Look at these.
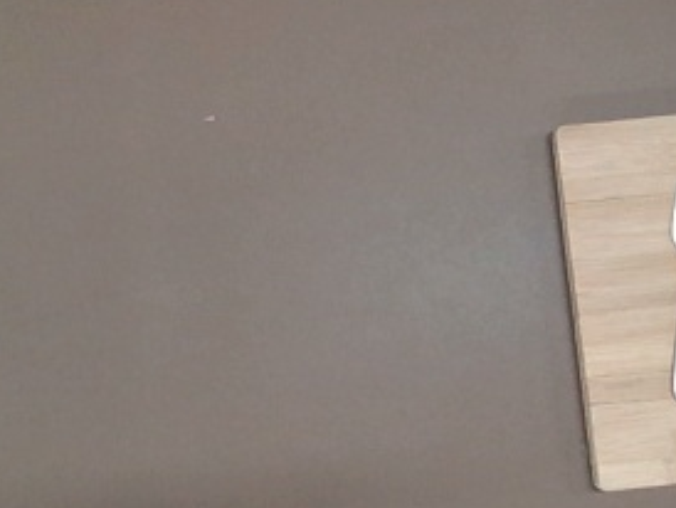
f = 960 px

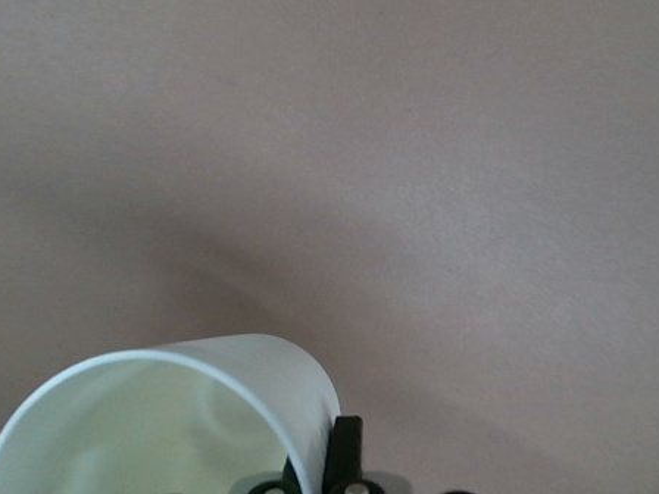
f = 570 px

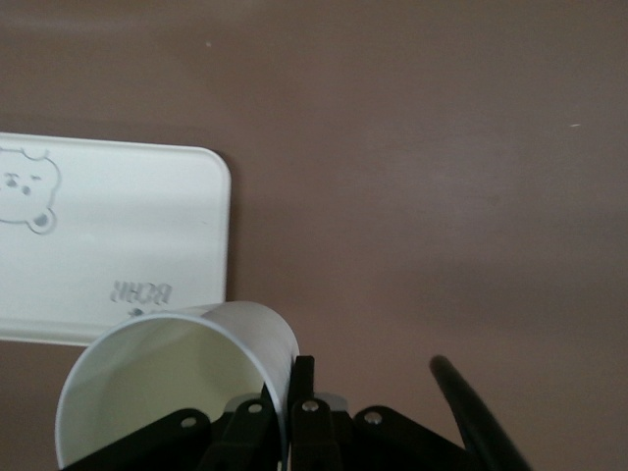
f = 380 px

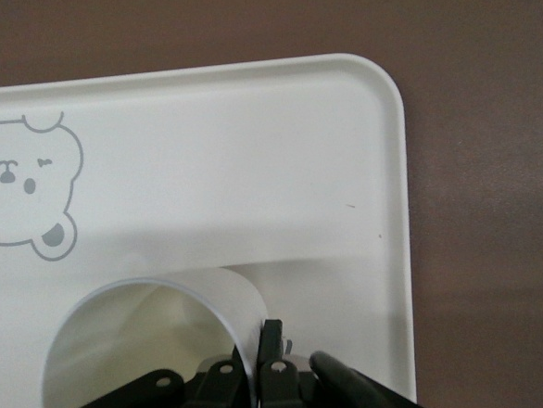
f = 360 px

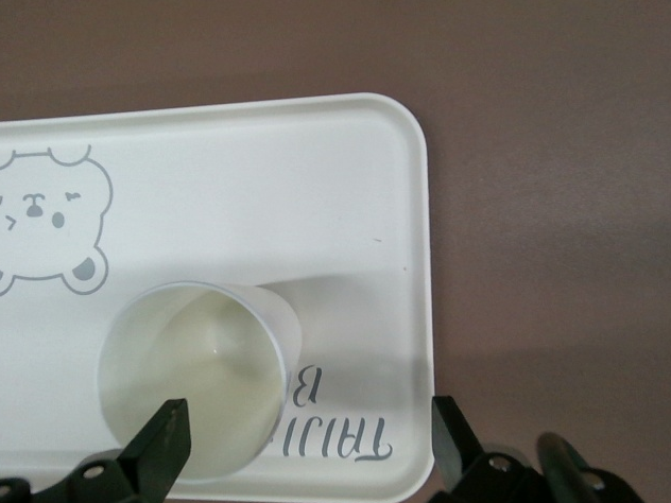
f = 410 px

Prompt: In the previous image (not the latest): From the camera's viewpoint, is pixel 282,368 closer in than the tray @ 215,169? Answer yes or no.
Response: yes

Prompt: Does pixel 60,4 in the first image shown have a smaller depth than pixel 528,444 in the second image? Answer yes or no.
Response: no

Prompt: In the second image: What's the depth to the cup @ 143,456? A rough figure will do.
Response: 19 cm

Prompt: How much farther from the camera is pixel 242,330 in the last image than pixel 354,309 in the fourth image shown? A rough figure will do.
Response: 5 cm

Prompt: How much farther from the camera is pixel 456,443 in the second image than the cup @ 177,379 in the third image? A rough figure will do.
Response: 9 cm

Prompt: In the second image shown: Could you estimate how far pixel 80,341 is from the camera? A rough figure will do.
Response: 28 cm

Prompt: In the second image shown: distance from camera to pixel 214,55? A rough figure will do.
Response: 27 cm

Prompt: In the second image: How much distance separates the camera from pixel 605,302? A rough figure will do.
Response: 26 cm

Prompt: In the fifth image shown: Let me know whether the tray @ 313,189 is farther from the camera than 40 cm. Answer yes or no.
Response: no

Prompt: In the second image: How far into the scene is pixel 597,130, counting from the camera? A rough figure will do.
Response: 26 cm

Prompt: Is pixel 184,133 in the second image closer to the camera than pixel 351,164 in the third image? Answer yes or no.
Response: yes

